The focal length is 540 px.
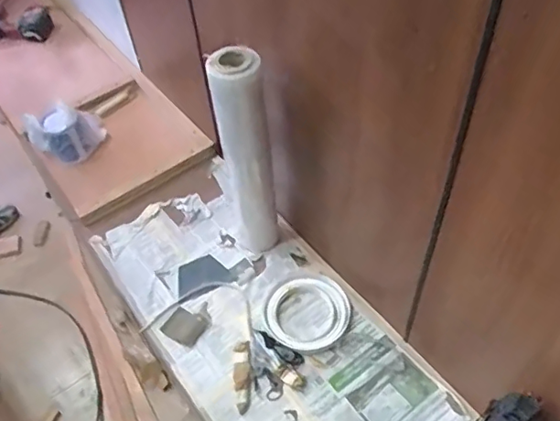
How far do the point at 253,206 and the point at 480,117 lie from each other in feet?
2.237

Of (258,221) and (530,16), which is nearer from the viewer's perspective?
(530,16)

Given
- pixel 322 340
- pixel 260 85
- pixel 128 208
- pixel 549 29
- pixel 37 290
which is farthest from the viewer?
pixel 37 290

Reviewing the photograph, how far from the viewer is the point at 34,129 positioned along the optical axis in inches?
62.65

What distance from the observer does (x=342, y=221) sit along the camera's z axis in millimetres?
1108

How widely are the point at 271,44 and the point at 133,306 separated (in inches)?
29.20

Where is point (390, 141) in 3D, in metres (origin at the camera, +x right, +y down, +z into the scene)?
(0.177, -0.111, 0.867)

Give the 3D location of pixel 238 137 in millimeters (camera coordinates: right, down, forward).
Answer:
(-85, -149, 1103)

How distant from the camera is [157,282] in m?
1.355

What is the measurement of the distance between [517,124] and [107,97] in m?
1.457

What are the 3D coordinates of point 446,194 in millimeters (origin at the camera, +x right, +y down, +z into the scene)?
(240, -23, 775)

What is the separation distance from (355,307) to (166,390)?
0.668 metres

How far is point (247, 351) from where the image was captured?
3.794 ft

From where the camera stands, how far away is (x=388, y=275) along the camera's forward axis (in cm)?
106.6

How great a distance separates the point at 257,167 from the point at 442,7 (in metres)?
0.553

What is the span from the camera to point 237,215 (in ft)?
4.520

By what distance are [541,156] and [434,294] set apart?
0.391 meters

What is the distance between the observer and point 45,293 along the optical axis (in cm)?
205.8

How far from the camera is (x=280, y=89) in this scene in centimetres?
109.1

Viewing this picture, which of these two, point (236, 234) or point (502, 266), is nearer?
point (502, 266)

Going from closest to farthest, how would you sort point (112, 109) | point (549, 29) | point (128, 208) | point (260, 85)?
1. point (549, 29)
2. point (260, 85)
3. point (128, 208)
4. point (112, 109)

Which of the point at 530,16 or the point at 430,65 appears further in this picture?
the point at 430,65

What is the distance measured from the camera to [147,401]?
152.6 centimetres
